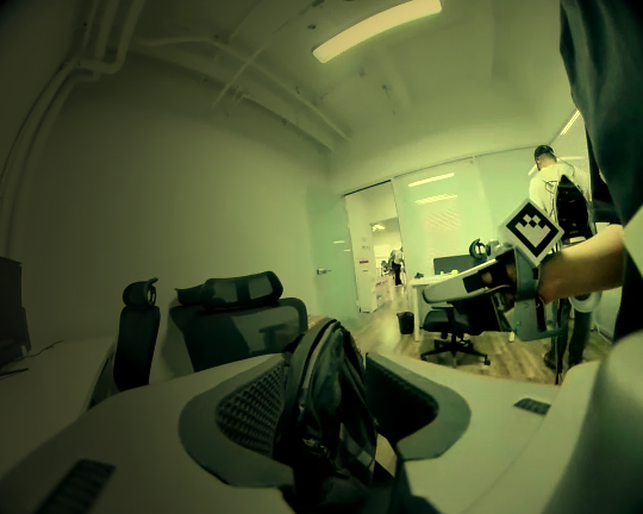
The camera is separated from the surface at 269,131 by 2.50 m.
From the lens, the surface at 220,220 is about 1.76 m away.
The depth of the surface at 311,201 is 3.00 m.
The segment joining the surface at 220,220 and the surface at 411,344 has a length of 2.76 m.
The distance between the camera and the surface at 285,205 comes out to 2.54 m.
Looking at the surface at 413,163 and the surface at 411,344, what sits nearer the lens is the surface at 411,344.
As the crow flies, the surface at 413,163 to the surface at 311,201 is 1.88 m.
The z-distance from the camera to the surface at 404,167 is 2.82 m.
